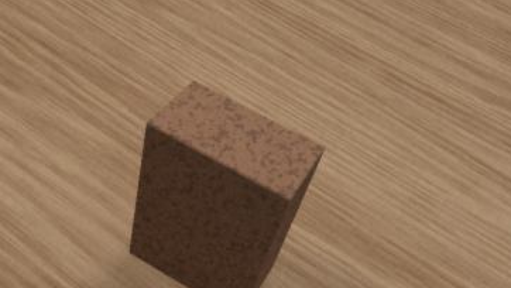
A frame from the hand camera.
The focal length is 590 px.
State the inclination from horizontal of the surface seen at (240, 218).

Roughly 90 deg.

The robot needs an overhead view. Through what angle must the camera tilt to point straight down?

Roughly 48 deg.

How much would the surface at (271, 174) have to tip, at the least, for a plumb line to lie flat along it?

Roughly 90 deg.

